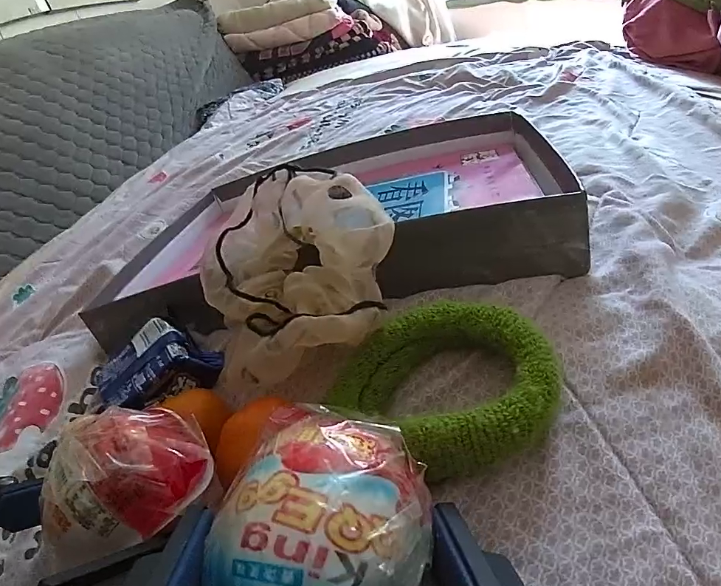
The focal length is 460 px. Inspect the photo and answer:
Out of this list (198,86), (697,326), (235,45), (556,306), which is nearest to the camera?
(697,326)

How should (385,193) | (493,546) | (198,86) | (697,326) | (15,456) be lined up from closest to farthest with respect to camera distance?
(493,546)
(697,326)
(15,456)
(385,193)
(198,86)

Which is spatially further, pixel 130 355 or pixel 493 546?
pixel 130 355

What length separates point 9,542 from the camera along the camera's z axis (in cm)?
15.2

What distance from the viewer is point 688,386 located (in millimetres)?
123

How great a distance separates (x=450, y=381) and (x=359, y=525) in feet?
0.28

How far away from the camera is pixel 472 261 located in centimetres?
20.0

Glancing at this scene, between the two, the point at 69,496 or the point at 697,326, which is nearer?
the point at 69,496

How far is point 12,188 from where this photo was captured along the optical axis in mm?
725

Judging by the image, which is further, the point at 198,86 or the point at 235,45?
the point at 235,45

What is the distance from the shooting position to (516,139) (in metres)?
0.36

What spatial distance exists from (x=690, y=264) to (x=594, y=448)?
0.427ft

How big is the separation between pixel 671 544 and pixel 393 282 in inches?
6.24

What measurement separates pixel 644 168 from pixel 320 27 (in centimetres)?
186.1

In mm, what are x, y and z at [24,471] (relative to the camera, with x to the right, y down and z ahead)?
(-185, 88, 184)

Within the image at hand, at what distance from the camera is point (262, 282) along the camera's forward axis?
18.2cm

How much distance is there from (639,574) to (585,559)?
0.02m

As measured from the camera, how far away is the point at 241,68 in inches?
72.20

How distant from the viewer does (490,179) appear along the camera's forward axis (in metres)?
0.30

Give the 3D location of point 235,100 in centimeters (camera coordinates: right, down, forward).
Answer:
(-30.7, -51.5, 108.1)

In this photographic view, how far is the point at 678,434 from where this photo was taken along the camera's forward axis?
0.11 m

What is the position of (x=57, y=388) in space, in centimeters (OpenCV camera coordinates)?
(-20.0, 5.3, 24.6)

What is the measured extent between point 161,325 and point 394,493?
0.17m
